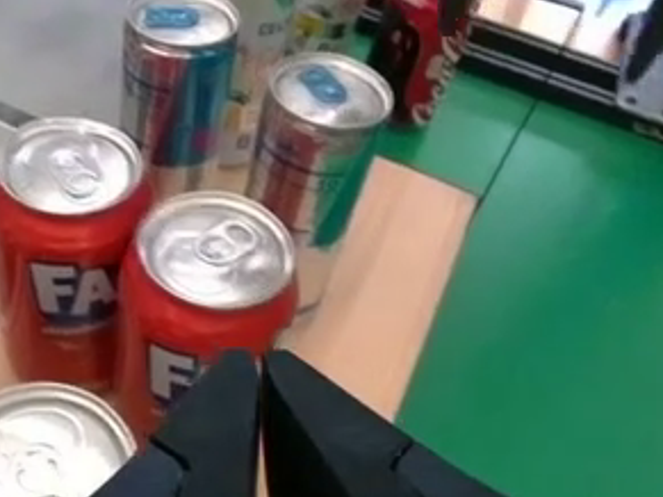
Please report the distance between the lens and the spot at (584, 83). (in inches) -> Approximately 28.2 in
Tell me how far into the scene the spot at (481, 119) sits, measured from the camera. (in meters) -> Approximately 0.663 m
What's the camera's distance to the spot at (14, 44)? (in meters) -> Approximately 1.766 m
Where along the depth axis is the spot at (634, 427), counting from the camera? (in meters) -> Approximately 0.472 m
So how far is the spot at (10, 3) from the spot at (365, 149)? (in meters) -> Approximately 1.907 m
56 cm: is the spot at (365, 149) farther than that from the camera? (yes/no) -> No
